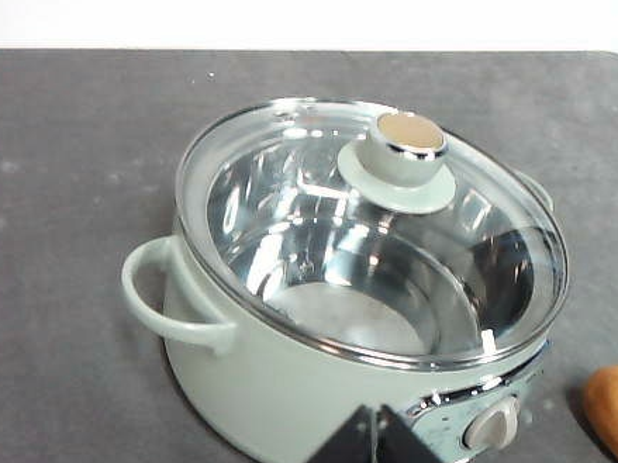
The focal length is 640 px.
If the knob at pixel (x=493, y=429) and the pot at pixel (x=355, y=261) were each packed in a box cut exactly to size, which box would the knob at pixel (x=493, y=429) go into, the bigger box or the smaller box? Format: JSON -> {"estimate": "the smaller box"}
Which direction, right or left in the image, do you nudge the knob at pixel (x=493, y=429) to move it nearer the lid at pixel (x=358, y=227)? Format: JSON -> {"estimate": "left"}
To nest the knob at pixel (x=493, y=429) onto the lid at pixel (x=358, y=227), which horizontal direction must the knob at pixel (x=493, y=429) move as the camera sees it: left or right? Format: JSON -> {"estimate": "left"}
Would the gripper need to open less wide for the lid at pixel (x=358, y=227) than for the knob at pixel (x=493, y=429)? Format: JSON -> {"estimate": "no"}
